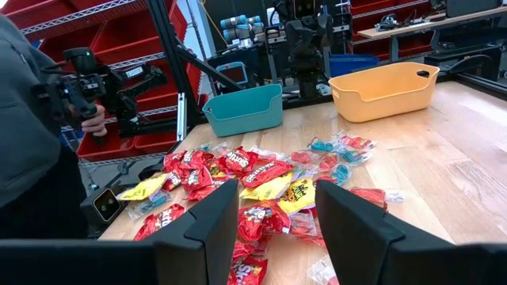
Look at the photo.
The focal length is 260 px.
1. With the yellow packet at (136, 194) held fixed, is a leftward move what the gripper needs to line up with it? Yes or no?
Yes.
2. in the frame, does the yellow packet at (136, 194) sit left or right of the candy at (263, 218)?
Left.
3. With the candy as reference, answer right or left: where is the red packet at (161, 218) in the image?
Left.
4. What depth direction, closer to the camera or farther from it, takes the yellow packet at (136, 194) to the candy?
Closer.
